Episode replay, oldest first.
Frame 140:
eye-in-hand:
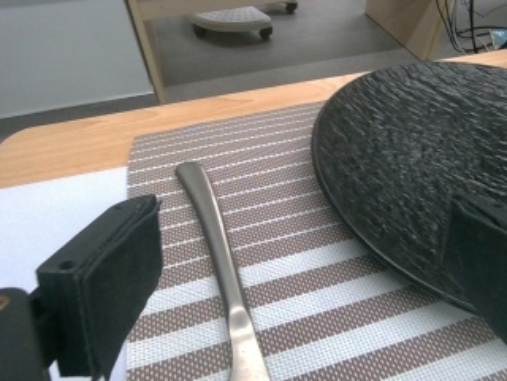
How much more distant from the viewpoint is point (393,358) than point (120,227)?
~0.064 m
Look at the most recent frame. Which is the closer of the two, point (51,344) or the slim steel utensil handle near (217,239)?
Point (51,344)
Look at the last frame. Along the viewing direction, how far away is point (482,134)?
~0.223 m
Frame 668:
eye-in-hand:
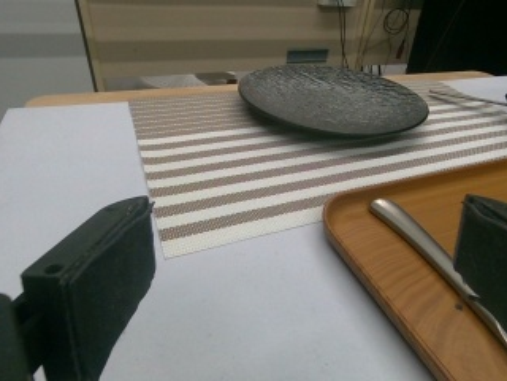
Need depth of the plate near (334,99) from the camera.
~0.405 m
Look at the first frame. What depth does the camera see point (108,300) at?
~0.072 m
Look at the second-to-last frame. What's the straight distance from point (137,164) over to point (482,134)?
~0.233 m
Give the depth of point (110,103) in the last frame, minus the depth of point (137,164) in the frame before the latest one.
0.141 m
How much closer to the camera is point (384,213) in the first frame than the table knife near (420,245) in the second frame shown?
0.029 m
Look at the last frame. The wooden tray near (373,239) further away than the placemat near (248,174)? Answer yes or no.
No
